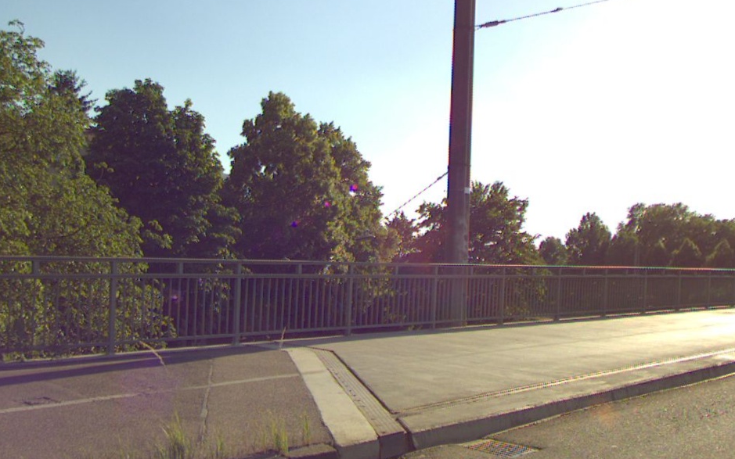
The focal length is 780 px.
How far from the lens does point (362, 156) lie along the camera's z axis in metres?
67.4

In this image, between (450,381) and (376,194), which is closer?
(450,381)

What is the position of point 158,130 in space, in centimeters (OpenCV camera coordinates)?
(-945, -436, 3432)

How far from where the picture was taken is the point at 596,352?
1206 cm

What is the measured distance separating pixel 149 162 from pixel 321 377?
89.2 ft

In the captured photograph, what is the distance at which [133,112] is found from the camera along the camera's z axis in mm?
36148

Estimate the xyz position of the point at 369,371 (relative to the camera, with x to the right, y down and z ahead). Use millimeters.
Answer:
(2, 1591, 9118)

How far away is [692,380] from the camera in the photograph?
10.9 m

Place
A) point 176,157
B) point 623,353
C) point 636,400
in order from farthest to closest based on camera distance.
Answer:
point 176,157 > point 623,353 > point 636,400

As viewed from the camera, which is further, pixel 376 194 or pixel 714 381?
pixel 376 194

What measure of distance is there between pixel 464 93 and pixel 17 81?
8710 mm

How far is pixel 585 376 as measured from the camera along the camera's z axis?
984cm

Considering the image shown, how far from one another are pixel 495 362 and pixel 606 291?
34.8 ft

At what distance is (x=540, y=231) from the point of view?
196 ft

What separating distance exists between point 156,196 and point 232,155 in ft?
32.4

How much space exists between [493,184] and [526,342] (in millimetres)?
47751

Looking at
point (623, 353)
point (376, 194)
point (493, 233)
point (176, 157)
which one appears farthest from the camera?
point (376, 194)

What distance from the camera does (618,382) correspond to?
375 inches

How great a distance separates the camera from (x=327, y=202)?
44131 millimetres

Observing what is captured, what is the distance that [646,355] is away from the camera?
1193cm

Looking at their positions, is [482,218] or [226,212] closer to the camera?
[226,212]

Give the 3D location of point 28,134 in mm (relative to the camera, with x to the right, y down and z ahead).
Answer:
(-6145, -1690, 13387)

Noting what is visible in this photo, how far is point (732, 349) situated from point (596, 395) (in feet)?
18.5
